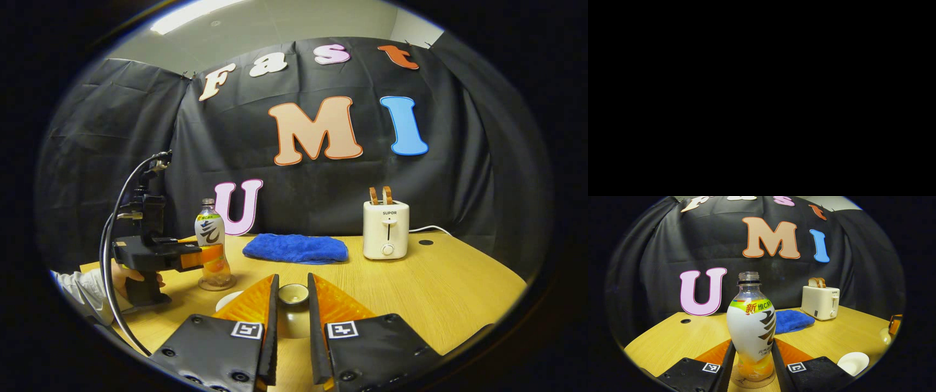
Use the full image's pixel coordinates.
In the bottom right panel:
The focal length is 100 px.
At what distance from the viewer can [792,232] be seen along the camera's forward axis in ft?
1.761

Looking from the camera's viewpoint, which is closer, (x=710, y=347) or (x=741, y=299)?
(x=741, y=299)

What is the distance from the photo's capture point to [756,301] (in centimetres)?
10.0

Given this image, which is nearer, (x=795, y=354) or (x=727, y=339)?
(x=795, y=354)

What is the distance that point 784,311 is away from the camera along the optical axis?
1.389 feet

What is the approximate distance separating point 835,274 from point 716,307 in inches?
35.04

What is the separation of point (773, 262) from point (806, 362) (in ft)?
1.813

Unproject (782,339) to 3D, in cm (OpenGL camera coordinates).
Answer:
(6.4, -15.8, -28.2)

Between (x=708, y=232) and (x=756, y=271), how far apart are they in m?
0.398

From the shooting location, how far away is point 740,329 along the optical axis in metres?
0.095

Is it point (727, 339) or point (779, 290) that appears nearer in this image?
point (727, 339)

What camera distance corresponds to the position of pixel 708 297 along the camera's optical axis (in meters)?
0.510

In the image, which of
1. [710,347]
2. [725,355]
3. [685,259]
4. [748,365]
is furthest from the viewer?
[685,259]

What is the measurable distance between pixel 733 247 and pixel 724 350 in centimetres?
54.1

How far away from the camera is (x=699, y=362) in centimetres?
5.6

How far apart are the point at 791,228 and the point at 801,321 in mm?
643

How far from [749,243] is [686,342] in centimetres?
58.2

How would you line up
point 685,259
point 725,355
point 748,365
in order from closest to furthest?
point 725,355 < point 748,365 < point 685,259

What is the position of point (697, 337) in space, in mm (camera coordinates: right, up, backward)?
(-214, -168, -261)

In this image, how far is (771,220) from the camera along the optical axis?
49.3cm

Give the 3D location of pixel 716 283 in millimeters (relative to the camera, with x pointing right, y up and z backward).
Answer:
(-238, 65, -497)

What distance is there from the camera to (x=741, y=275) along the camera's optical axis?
0.363 ft

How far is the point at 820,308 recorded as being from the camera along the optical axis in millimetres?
392
